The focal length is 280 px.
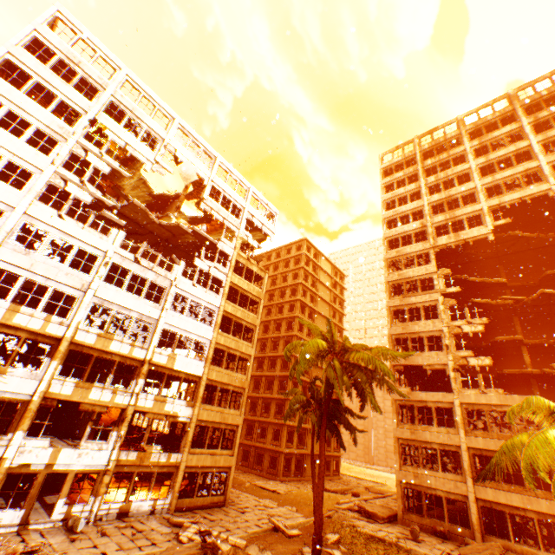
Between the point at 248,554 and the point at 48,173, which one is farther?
the point at 48,173

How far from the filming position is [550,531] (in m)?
21.1

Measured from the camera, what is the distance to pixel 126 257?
1981 cm

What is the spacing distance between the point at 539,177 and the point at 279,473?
43138 millimetres

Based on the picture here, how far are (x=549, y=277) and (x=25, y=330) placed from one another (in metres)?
41.3

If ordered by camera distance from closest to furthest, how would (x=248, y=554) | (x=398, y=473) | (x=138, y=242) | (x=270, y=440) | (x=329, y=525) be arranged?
(x=248, y=554)
(x=329, y=525)
(x=398, y=473)
(x=138, y=242)
(x=270, y=440)

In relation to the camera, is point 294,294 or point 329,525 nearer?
point 329,525

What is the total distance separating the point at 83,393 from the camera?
53.1 feet

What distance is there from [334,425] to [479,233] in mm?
22977

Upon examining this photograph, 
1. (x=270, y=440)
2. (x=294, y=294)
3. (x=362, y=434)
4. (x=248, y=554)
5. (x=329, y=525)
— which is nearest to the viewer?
(x=248, y=554)

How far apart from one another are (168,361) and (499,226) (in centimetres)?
3517

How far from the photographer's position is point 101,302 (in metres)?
18.0

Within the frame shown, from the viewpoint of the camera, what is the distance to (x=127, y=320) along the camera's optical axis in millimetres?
22953

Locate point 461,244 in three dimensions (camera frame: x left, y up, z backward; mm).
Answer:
(-18967, 3436, -28562)

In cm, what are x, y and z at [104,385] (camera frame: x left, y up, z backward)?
(1070, -667, -1716)

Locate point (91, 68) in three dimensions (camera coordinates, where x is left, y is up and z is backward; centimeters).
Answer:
(1386, 1554, -2067)

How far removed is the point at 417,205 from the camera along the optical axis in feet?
107

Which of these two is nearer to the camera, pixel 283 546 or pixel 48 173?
pixel 283 546

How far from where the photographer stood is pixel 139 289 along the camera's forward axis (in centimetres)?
2464

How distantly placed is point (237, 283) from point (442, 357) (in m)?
19.7

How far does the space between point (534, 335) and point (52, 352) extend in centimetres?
4449

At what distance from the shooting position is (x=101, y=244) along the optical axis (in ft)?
61.1

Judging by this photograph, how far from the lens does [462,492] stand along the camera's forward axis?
19547 mm
